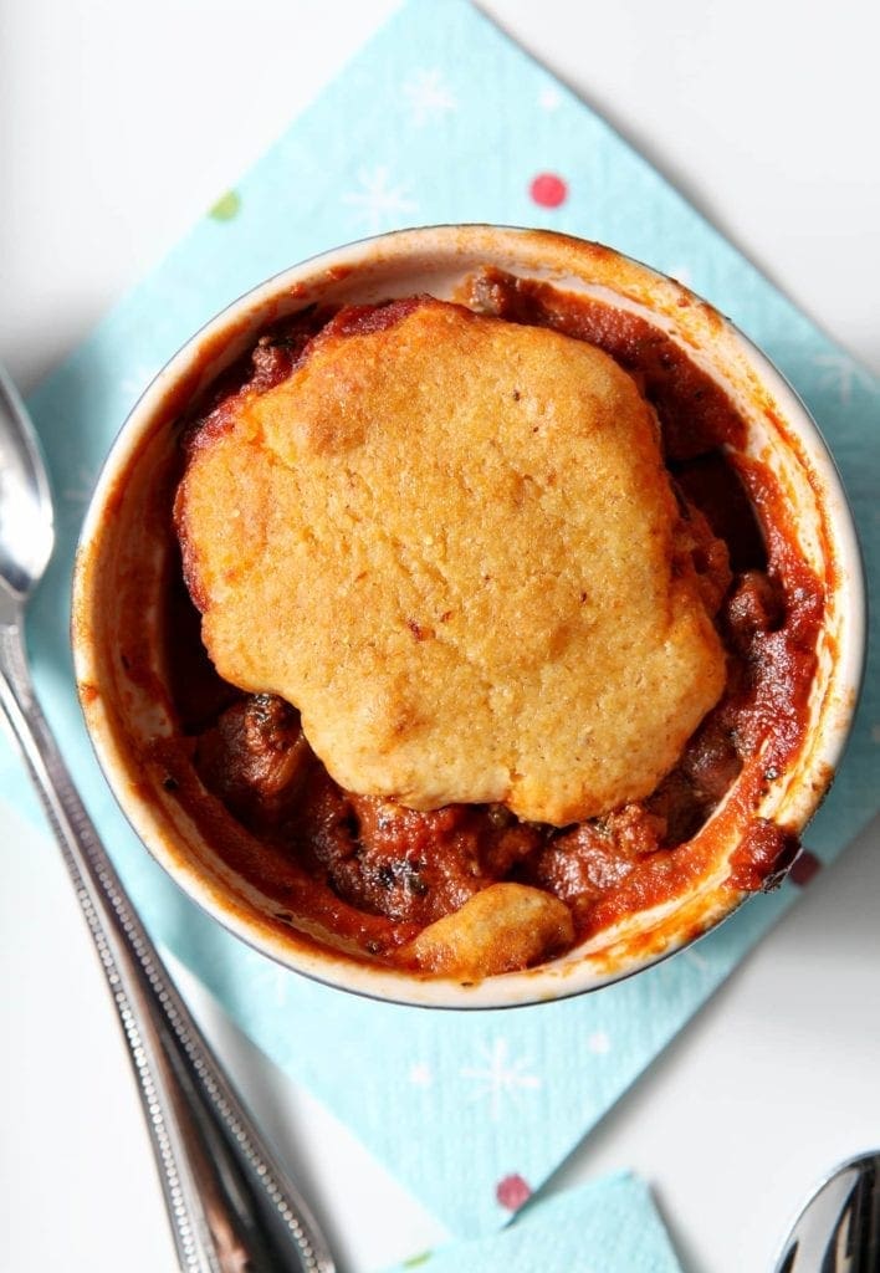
Would a 4.9 centimetres slot accommodate the golden brown crust widthwise?
=> No.
narrower than 20 centimetres, the chili in bowl?
=> Yes.
How far does the chili in bowl lie from the point of view of this shot? Round it.
=> 26 centimetres.
Give your best guess for how wide the white ceramic ramekin is. Round it.
=> 11 centimetres.
Give the 3D distance separating the chili in bowl @ 467,620 and the white ceramic ramekin @ 143,563. Round it.
=> 5 centimetres.
